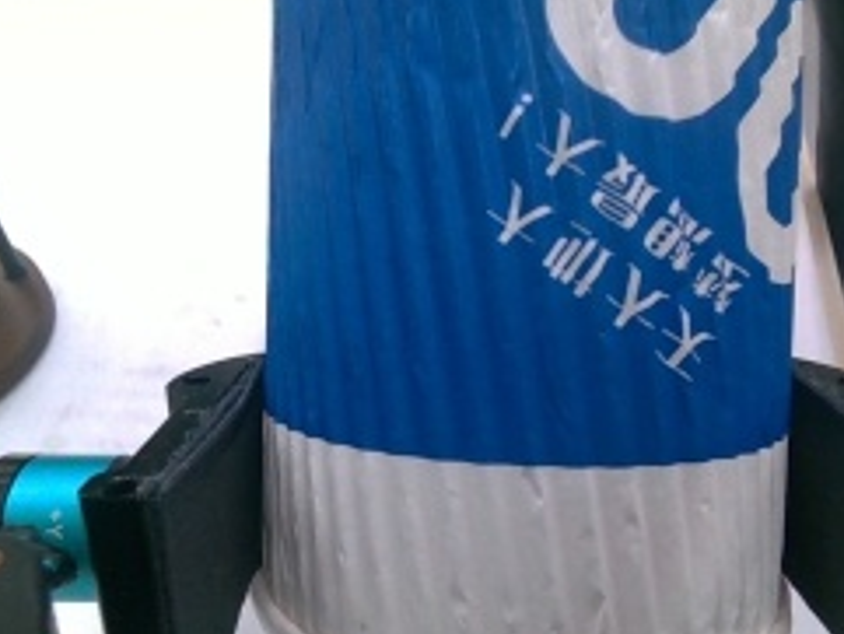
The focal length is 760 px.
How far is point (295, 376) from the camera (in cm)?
7.9
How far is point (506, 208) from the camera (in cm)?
6.7
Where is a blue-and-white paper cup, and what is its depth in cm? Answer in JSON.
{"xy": [534, 141], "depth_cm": 6.6}
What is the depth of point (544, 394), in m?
0.070
